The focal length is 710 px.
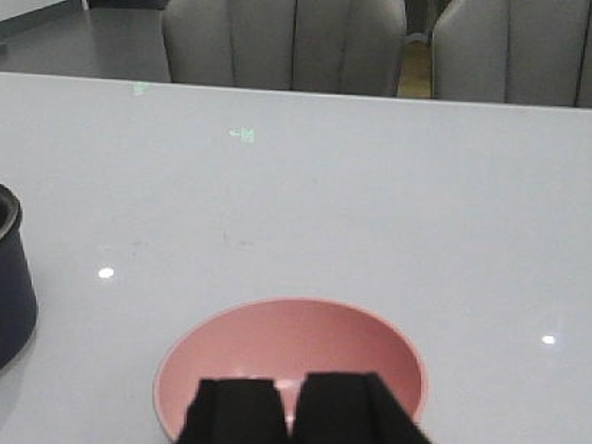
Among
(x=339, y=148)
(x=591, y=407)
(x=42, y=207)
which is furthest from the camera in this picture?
(x=339, y=148)

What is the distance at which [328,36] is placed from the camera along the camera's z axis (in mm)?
1351

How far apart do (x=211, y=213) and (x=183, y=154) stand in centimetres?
15.2

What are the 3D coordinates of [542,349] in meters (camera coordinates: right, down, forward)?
(0.155, 0.081, 0.453)

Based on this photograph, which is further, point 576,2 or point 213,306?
point 576,2

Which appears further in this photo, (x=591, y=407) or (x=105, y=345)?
(x=105, y=345)

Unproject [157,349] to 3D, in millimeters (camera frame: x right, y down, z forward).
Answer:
(-92, 84, 463)

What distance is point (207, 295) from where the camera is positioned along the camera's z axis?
51.9 cm

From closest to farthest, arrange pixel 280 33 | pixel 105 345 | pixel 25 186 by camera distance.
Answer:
1. pixel 105 345
2. pixel 25 186
3. pixel 280 33

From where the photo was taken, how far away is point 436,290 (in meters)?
0.514

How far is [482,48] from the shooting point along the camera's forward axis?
3.915ft

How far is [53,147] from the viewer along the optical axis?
0.799 metres

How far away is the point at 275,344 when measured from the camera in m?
0.413

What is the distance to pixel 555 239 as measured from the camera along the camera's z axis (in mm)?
576

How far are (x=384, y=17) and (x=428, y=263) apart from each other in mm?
785

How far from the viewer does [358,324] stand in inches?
15.64

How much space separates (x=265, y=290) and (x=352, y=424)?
16.80 inches

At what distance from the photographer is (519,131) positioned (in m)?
0.786

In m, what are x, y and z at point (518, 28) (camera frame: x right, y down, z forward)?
(0.369, -0.322, 1.204)

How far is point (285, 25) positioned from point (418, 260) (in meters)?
0.947

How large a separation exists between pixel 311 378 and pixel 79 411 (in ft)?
1.119

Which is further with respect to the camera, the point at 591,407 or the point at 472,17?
the point at 472,17

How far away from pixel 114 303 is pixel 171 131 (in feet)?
1.184
